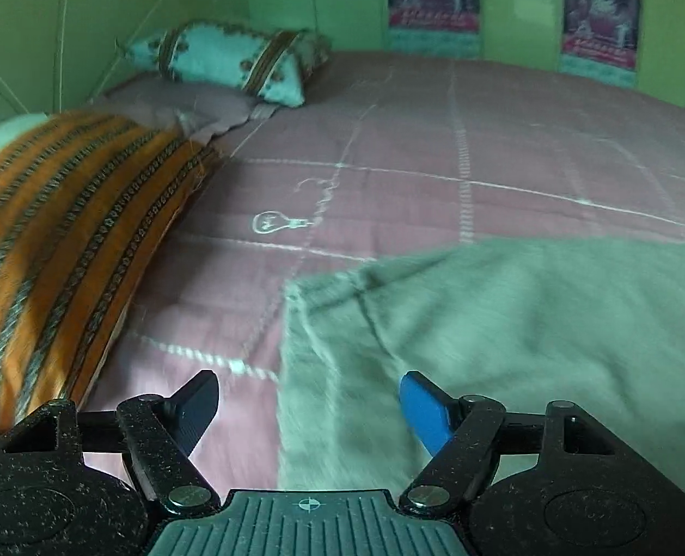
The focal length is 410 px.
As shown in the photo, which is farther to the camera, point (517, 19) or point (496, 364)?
point (517, 19)

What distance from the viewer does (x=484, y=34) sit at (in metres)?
1.46

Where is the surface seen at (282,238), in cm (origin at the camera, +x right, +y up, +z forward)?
(-6.0, 4.0, 40.6)

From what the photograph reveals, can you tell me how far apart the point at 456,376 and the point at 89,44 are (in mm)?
1004

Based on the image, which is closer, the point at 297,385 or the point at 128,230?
the point at 297,385

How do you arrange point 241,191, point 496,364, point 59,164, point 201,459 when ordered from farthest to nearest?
point 241,191 > point 59,164 > point 496,364 > point 201,459

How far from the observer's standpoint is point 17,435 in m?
0.07

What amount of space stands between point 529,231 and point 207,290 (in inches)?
12.98

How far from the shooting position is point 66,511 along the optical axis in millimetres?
46

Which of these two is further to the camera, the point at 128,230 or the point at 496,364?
the point at 128,230

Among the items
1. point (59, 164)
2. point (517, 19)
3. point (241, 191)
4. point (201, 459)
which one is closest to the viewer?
point (201, 459)

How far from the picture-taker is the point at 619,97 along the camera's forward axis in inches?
35.47

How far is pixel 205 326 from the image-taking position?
0.32 meters

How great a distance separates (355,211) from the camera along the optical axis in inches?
17.14

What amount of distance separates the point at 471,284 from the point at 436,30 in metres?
1.63

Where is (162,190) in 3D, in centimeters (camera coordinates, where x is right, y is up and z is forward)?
(-18.8, 9.3, 39.1)

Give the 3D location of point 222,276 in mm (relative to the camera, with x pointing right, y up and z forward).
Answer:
(-111, 2, 366)

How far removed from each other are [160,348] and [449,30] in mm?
1749

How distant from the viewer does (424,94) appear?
2.484ft

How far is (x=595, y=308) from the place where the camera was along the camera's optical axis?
299 millimetres

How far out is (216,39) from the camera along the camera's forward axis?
2.183 feet

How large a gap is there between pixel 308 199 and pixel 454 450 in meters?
0.40

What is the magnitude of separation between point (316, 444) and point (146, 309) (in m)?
0.21
